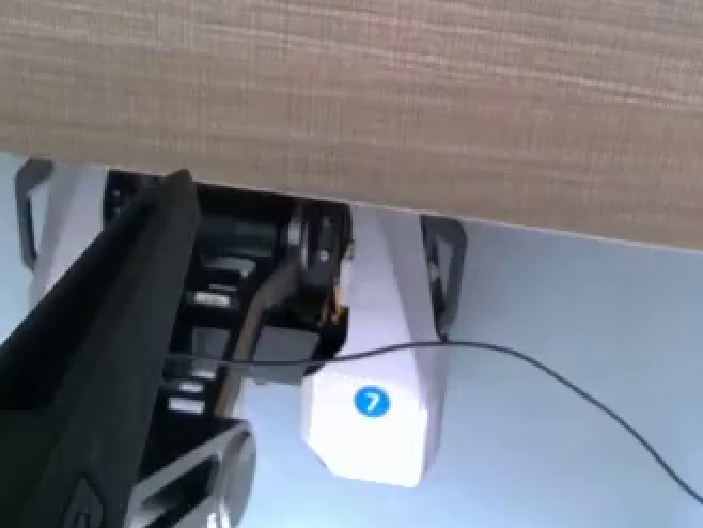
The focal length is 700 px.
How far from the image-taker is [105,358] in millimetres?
86

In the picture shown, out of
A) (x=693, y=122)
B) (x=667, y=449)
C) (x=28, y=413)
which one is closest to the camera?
(x=28, y=413)

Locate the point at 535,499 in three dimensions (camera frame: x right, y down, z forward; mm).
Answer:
(334, 426, 1268)

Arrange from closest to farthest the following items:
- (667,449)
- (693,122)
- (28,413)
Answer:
(28,413)
(693,122)
(667,449)

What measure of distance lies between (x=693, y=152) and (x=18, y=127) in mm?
292

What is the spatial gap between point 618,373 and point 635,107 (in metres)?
0.995

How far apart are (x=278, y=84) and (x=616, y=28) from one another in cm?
13.8

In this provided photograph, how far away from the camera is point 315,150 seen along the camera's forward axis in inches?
11.86

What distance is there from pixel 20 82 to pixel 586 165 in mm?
247

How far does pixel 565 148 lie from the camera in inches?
11.12

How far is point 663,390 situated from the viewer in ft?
3.843

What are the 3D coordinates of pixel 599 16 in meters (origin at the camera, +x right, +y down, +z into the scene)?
(0.096, -0.096, 0.260)

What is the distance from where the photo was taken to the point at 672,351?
1.147 m

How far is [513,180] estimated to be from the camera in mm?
291

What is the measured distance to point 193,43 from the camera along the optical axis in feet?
0.961

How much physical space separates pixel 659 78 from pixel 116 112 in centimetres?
22.8

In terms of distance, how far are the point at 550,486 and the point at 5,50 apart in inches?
46.44

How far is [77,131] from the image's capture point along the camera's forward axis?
31.7cm

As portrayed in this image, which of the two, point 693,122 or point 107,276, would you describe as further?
point 693,122

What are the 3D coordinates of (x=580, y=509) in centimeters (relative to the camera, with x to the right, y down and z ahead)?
(41.6, 44.6, 126.3)

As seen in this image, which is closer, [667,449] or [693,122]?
[693,122]

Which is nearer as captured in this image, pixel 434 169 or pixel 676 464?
pixel 434 169

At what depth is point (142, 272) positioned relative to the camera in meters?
0.100
